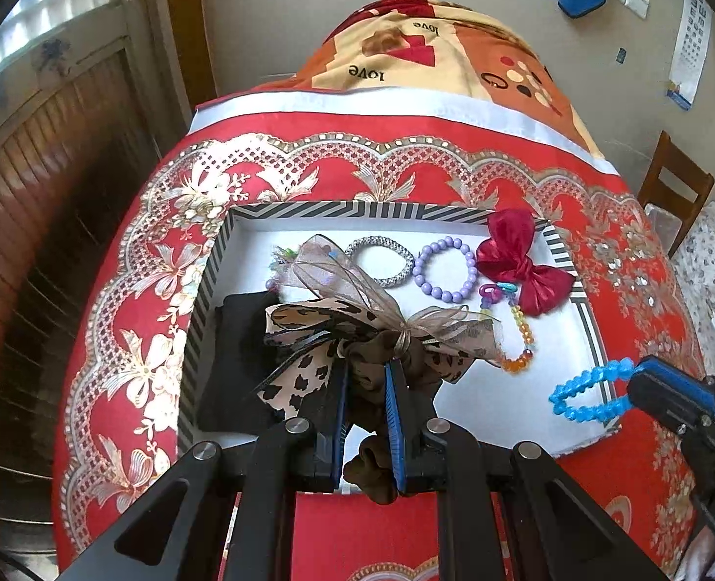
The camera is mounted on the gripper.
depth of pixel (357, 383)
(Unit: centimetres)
It's about 11.7 centimetres away.
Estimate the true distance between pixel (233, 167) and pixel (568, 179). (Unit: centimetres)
About 45.1 centimetres.
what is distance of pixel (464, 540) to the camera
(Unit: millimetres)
About 41 millimetres.
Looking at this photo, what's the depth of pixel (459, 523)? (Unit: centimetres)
4.5 centimetres or so.
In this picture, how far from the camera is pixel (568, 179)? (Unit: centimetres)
33.7 centimetres from the camera.
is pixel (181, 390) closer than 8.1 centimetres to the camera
No
